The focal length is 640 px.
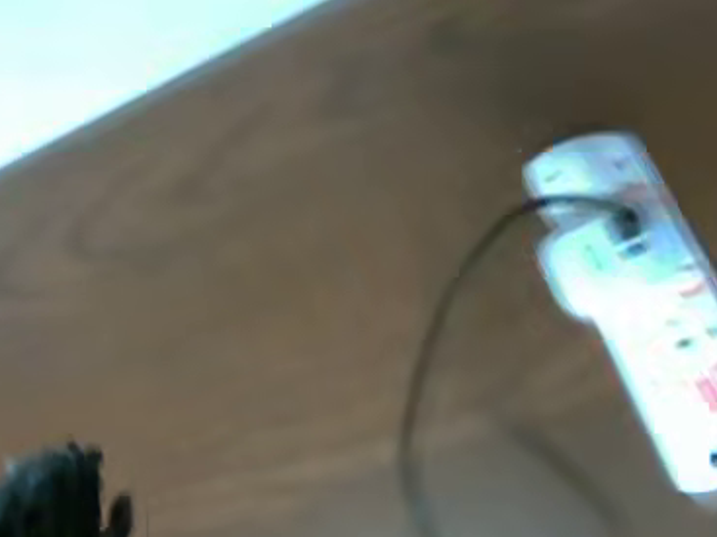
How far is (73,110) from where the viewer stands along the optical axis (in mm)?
538

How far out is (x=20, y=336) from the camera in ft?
1.709

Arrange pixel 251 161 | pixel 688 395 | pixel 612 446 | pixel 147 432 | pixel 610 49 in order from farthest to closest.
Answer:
pixel 251 161
pixel 147 432
pixel 610 49
pixel 612 446
pixel 688 395

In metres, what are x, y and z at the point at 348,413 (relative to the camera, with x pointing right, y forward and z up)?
(-0.006, 0.414, -0.093)

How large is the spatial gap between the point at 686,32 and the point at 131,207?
42.9cm

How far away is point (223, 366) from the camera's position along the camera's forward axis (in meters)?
0.453

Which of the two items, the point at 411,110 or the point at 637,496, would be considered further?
the point at 411,110

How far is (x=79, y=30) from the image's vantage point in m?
0.465

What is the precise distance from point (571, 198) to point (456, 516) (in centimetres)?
20.0

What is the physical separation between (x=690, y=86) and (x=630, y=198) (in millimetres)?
100

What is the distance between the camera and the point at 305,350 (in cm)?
43.5

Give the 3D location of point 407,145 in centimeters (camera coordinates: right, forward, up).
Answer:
(3.5, 44.9, 8.8)

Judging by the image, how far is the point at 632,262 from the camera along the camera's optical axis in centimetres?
32.4

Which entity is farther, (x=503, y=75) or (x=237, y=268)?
(x=237, y=268)

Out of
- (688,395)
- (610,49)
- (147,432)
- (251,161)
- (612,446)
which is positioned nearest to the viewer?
(688,395)

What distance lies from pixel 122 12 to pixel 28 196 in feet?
0.632

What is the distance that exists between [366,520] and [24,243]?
36.9 centimetres

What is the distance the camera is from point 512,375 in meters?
0.384

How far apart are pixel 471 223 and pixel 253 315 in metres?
0.167

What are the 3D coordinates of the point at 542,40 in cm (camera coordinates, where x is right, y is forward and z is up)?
(13.0, 43.5, 16.1)

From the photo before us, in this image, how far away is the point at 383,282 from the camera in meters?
0.428

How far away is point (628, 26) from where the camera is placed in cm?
41.5

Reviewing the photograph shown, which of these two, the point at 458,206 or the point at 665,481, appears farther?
the point at 458,206
